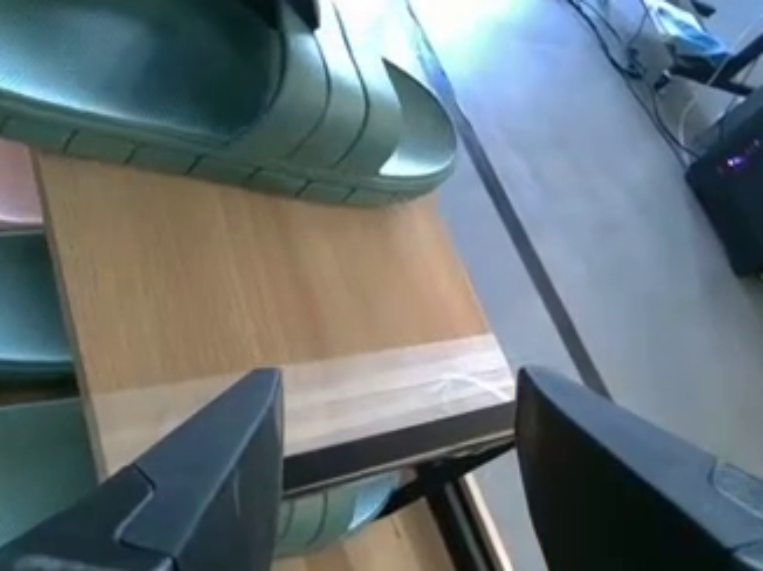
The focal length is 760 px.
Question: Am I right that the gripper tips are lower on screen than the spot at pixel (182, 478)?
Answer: no

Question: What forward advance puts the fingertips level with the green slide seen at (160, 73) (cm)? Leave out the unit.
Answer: 22.9

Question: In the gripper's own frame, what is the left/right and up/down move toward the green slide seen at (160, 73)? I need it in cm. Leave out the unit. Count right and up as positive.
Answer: (-8.5, 2.1)

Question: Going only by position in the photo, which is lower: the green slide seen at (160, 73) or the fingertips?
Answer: the fingertips

